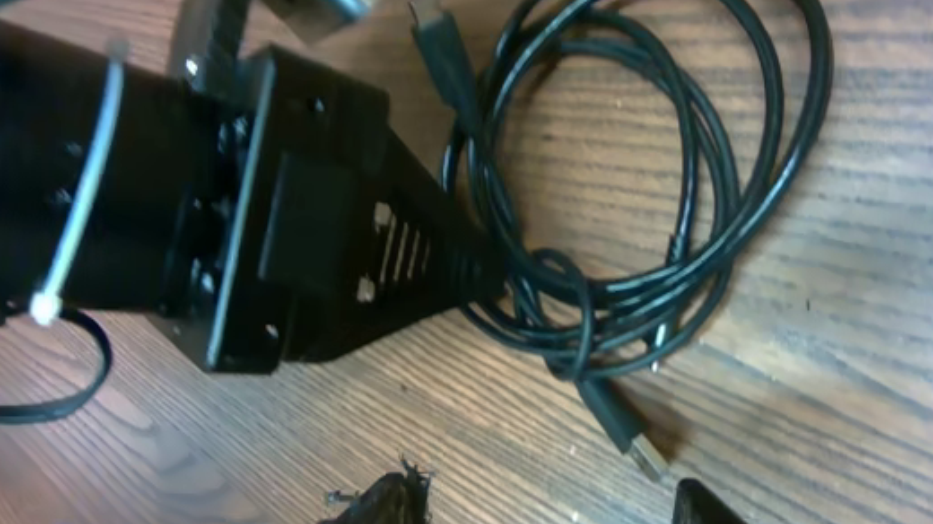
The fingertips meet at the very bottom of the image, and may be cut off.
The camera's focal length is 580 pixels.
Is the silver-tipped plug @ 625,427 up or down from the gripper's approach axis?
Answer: down
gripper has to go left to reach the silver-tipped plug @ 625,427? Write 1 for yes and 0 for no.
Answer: 0
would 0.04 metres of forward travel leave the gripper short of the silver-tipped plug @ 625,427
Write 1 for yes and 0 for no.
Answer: 1
